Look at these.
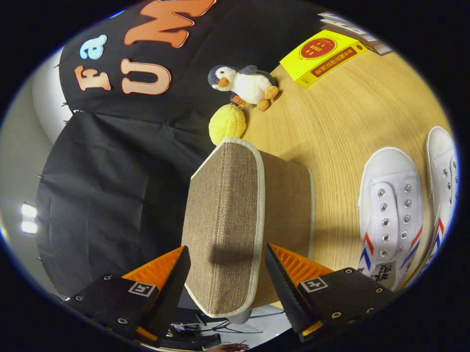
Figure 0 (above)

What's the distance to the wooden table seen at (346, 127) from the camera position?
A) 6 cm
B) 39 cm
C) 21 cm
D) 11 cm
C
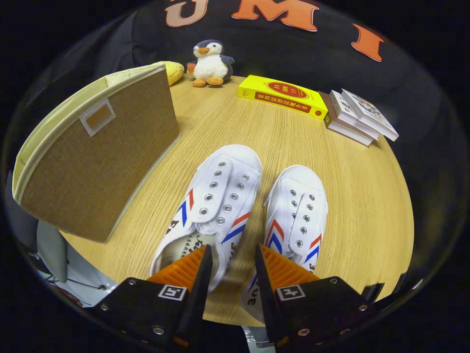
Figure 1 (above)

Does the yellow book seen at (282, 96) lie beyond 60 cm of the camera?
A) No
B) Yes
A
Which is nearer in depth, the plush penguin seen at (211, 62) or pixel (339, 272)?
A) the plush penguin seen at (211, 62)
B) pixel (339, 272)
B
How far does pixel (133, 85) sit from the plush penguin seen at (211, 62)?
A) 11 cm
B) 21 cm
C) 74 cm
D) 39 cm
D
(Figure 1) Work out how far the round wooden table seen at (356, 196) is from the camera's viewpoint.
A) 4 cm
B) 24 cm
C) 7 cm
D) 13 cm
B
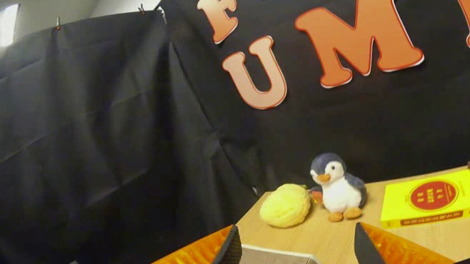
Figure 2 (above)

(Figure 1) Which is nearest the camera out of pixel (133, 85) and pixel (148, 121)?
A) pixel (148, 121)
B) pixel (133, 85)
B
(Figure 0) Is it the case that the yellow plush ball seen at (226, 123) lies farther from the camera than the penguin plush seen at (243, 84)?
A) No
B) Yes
B
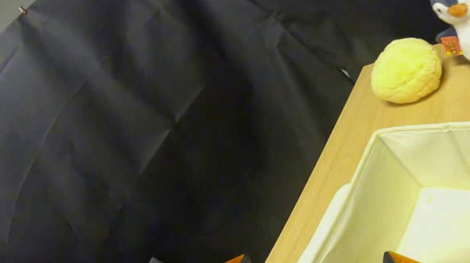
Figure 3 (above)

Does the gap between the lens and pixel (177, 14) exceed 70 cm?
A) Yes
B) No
A
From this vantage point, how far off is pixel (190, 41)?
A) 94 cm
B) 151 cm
A
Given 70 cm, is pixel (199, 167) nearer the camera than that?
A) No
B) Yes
A
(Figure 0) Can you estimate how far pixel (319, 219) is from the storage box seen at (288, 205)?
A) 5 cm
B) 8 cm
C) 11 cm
B
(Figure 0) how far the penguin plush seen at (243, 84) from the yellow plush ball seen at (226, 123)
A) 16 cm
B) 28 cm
A
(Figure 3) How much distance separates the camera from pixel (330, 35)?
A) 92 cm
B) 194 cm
A
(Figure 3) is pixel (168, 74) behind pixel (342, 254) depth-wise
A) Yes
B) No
A
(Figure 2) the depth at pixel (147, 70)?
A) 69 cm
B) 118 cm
B
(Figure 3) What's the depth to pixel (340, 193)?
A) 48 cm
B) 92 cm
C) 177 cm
A
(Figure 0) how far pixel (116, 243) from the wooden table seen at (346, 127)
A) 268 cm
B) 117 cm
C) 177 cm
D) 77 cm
B
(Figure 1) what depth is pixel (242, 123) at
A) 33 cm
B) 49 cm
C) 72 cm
A
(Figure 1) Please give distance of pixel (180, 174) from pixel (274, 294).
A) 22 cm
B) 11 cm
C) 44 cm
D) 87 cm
A
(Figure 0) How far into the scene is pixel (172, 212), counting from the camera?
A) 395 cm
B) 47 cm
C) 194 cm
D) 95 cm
D
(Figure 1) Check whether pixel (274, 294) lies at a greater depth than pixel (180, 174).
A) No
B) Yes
A
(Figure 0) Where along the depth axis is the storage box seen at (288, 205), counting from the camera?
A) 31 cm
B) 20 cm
B
